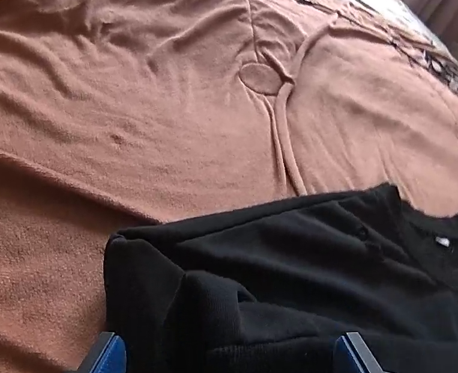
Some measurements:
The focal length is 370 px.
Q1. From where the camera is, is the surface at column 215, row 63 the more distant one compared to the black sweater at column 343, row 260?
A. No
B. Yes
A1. B. Yes

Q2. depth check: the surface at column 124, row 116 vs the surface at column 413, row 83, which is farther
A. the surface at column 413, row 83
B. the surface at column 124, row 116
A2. A. the surface at column 413, row 83

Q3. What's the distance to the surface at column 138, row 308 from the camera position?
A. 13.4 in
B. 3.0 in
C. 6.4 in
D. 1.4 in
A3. C. 6.4 in

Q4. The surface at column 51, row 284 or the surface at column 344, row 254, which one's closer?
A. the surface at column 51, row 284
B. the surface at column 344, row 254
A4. A. the surface at column 51, row 284

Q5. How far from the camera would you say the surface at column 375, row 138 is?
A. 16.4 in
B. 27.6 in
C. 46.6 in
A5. A. 16.4 in

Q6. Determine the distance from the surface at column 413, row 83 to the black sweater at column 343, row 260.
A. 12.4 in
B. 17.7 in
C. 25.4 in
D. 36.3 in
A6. B. 17.7 in

